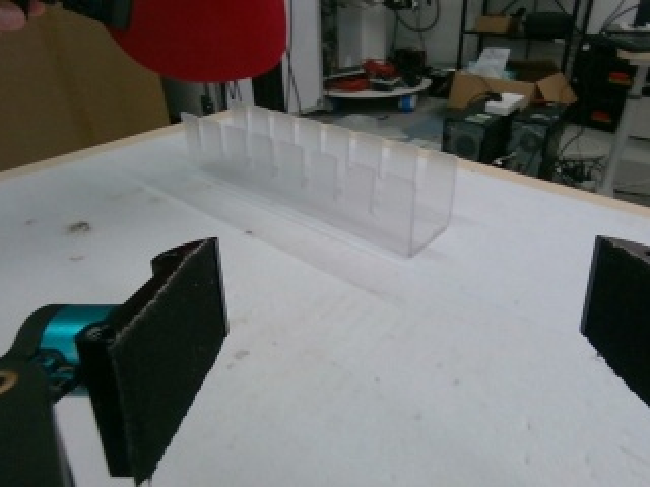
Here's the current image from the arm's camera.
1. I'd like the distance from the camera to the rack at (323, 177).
Looks like 37.5 centimeters.
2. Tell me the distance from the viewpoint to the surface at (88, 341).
Around 6.4 centimeters.
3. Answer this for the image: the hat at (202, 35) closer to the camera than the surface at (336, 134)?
Yes
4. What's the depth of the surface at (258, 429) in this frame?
The surface at (258, 429) sits about 22.7 centimeters away.
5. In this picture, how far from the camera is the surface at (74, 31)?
135.2 centimeters from the camera.
